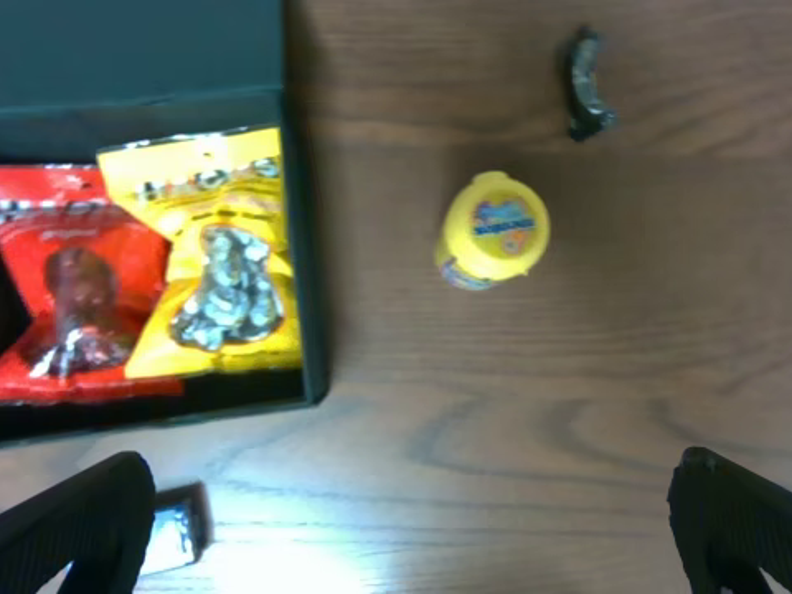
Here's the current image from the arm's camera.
(1) In the approach direction, what's the distance between the fingertips and the red packet at (84, 256)? (Unit: inches)
Solution: About 8.7 inches.
(2) If you want to line up with the yellow-lidded tub at (495, 230), is it a left or a right move?
Solution: Right.
(3) Along the gripper's forward direction, how far do the fingertips have left to the yellow-lidded tub at (495, 230)? (Unit: inches)
Solution: About 8.1 inches.
(4) Does the end effector need a leftward or rightward shift to align with the red packet at (84, 256)?
Solution: Left.
